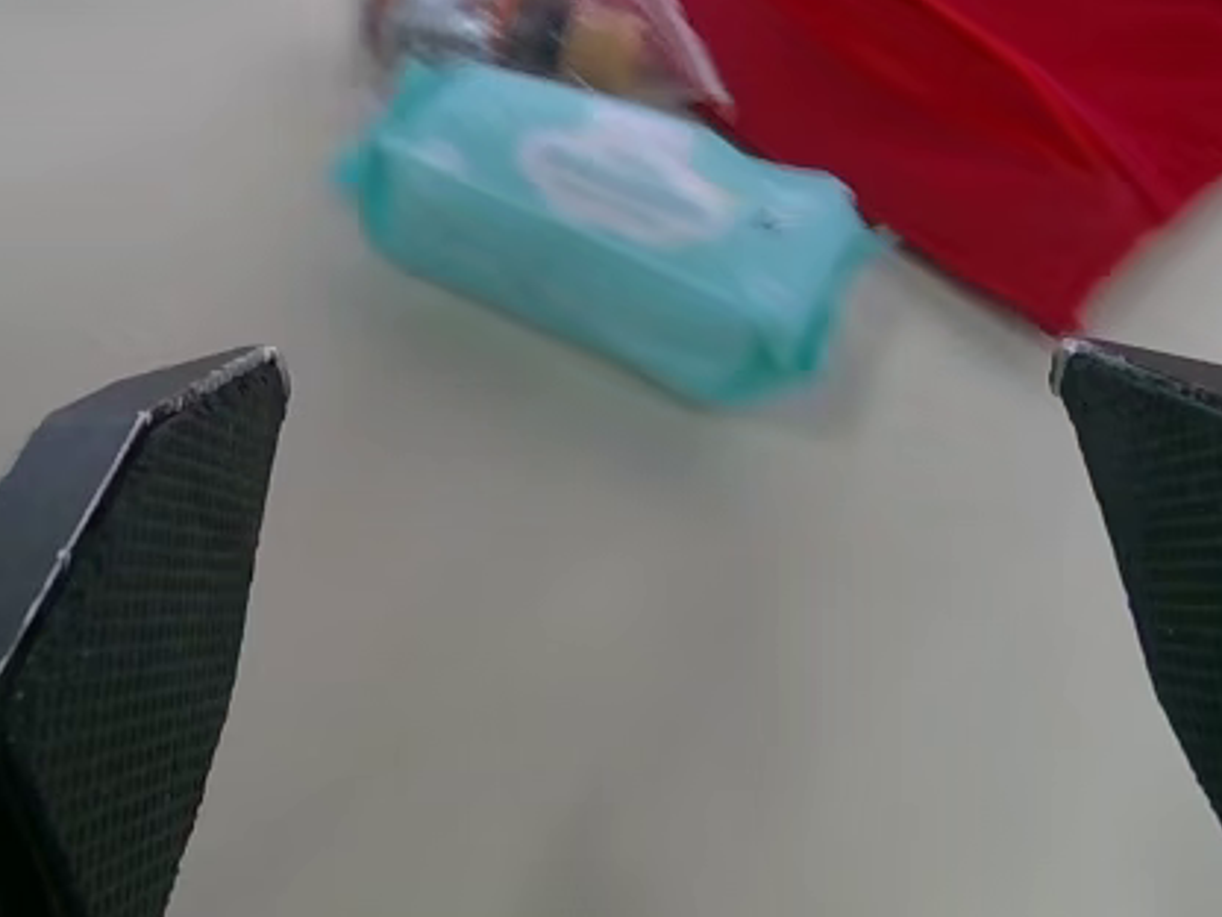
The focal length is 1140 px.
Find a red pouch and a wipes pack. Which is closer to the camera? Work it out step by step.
Red pouch: pixel (1026, 60), depth ≈ 25.8 cm
Wipes pack: pixel (600, 218), depth ≈ 20.2 cm
Compare the depths: 20.2 < 25.8
Closer: wipes pack
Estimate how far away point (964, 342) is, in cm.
21.4
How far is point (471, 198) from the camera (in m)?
0.204
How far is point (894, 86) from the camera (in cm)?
25.5
